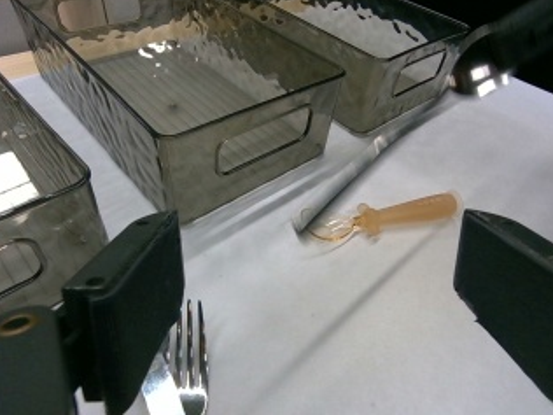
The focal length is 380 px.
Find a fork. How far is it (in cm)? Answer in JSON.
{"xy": [188, 373], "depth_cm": 19.2}
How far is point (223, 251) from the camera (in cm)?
24.9
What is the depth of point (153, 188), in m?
0.250
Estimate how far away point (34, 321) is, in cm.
6.1
